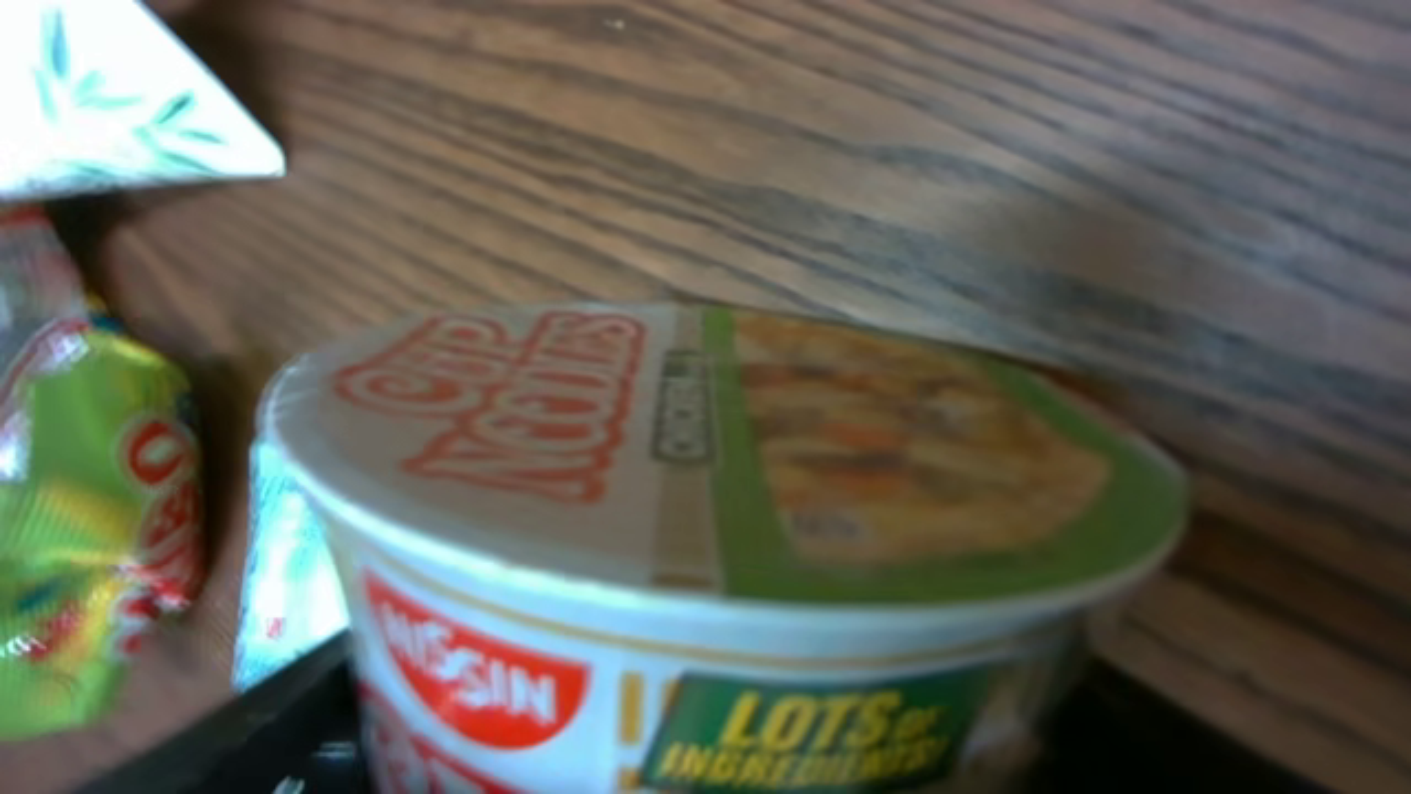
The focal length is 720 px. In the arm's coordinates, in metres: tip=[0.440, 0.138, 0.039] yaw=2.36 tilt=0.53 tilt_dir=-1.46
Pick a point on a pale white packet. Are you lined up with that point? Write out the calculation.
Pale white packet: pixel (120, 117)
Going straight down, the gripper lands at: (800, 554)
Offset right in the image ≈ -0.176 m
Offset up in the image ≈ 0.094 m
Image right, in the arm's axes = (cos(yaw), sin(yaw)) = (cos(2.36), sin(2.36)) = (-0.710, 0.704)
Image up, in the arm's axes = (-sin(yaw), cos(yaw)) = (-0.704, -0.710)
Move = offset right × image right + offset up × image up = -0.176 × (-0.710, 0.704) + 0.094 × (-0.704, -0.710) = (0.059, -0.191) m
Goal = tip + move = (0.440, 0.138) + (0.059, -0.191) = (0.499, -0.053) m
Distance to move = √(0.059² + (-0.191)²) = 0.200 m
Lined up (within 0.02 m)? 0.200 ≥ 0.02, so no
